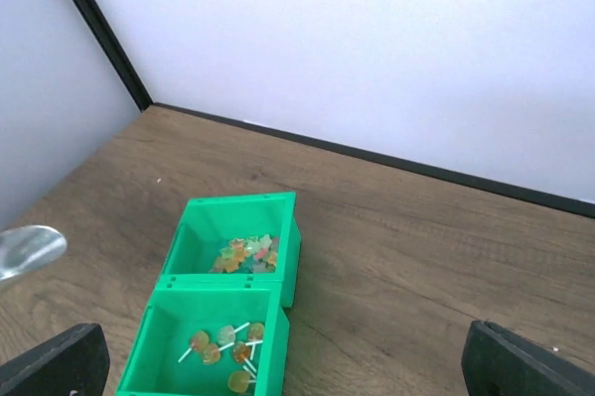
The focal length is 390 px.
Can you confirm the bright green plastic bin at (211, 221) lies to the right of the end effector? no
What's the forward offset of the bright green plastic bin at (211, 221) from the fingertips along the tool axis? 383 mm
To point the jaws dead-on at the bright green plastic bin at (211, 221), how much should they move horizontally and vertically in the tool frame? left 95 mm, down 164 mm
